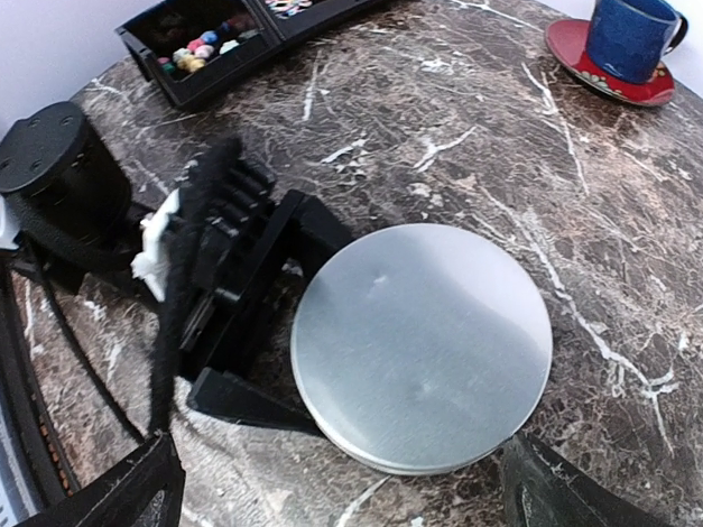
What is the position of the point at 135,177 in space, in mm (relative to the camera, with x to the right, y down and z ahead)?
(-203, -81, 316)

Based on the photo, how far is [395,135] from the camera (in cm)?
29.8

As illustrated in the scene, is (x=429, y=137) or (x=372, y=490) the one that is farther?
(x=429, y=137)

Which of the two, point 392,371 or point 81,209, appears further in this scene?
point 81,209

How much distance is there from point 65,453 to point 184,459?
10.9 cm

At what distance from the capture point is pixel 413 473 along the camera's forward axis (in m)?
0.099

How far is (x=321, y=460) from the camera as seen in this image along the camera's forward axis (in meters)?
0.196

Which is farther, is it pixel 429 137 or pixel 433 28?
pixel 433 28

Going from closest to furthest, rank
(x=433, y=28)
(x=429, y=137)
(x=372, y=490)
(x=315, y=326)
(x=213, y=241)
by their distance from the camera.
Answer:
1. (x=213, y=241)
2. (x=315, y=326)
3. (x=372, y=490)
4. (x=429, y=137)
5. (x=433, y=28)

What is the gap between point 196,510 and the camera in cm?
18.6

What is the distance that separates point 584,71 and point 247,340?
0.394 m

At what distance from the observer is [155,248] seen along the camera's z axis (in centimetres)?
11.5

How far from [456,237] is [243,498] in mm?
185

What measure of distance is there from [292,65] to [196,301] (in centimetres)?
29.5

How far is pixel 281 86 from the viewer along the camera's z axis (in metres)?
0.345

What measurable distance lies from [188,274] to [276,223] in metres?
0.102

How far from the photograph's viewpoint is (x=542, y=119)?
293mm

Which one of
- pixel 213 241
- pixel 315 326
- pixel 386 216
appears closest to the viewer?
pixel 213 241

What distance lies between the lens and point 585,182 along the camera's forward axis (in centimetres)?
26.0

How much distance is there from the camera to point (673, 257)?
22.2 centimetres

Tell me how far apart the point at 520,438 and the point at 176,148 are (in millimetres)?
351

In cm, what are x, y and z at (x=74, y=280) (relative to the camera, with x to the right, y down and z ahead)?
(-17.5, 1.1, 20.0)

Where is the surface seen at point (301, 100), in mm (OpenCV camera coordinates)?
(-46, -150, 331)
